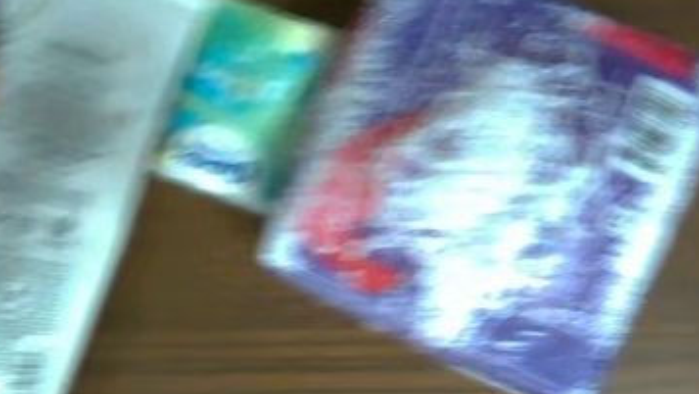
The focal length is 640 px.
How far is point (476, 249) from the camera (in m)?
0.203
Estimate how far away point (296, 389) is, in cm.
26.7
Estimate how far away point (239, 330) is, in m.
0.271
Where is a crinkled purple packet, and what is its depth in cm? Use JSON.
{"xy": [517, 122], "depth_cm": 20.1}
